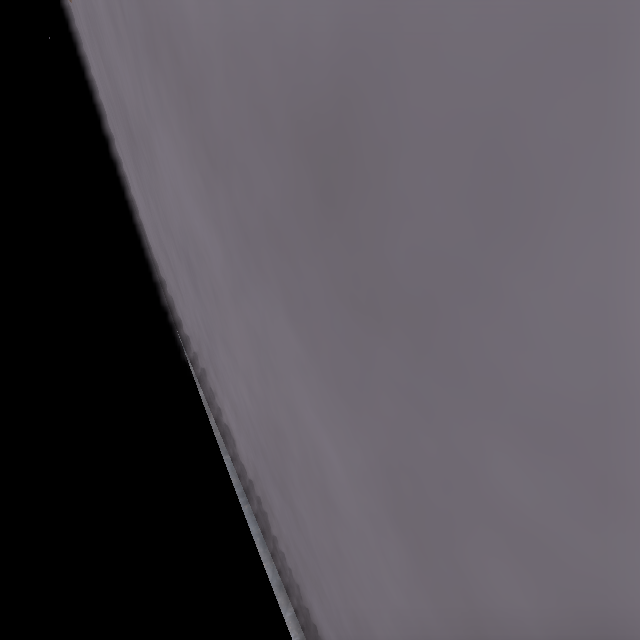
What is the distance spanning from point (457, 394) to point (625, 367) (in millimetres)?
71

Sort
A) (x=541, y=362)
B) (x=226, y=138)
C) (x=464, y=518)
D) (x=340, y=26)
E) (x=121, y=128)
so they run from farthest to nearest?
(x=121, y=128) > (x=226, y=138) > (x=464, y=518) > (x=340, y=26) > (x=541, y=362)

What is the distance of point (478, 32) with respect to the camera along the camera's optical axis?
0.11 meters

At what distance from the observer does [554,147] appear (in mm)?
101

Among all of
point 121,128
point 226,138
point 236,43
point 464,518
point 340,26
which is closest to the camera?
point 340,26

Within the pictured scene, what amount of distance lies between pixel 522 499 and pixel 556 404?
0.05 metres

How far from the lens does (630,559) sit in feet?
0.39

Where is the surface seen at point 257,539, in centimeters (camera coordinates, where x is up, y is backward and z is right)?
(-72.4, -135.2, -20.6)

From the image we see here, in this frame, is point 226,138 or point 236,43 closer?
point 236,43

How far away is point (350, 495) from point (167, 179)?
60.0cm

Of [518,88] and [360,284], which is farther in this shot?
[360,284]

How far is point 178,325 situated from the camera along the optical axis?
1824 millimetres

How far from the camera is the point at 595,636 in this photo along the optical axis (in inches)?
5.60

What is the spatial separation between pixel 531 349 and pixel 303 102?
159 mm

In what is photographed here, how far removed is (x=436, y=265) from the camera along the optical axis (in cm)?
15.4

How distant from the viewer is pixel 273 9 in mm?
201

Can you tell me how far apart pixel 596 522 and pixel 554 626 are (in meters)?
0.07

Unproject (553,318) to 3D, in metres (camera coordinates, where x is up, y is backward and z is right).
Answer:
(0.000, -0.117, 0.067)

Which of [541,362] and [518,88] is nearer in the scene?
[518,88]

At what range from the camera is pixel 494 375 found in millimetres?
145

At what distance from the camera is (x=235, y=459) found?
1.36m

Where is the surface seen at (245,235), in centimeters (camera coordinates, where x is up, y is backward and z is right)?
(7.8, -37.7, -6.8)

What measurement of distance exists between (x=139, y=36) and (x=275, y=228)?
41.7 centimetres
